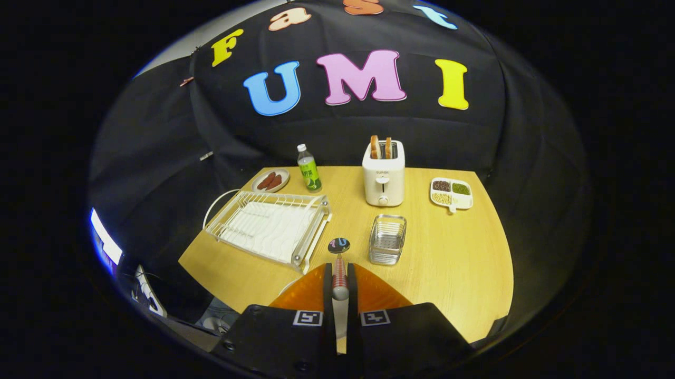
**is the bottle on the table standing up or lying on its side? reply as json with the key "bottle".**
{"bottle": "upright"}

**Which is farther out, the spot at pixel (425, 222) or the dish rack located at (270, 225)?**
The dish rack located at (270, 225)

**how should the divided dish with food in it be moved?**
keep it level and move it slowly so the food doesn't spill out of its sections.

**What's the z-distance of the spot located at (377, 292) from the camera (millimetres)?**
91 millimetres

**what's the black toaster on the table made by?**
the toaster is actually white, not black, and i can't make out a brand.

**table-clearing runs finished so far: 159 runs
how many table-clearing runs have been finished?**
159 runs have been finished so far.

